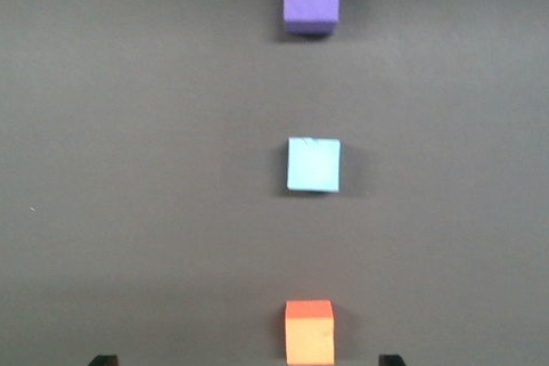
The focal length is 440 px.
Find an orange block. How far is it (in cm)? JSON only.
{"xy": [308, 318], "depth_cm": 55.5}
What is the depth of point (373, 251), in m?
0.592
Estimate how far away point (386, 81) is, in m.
0.557
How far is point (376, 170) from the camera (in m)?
0.575
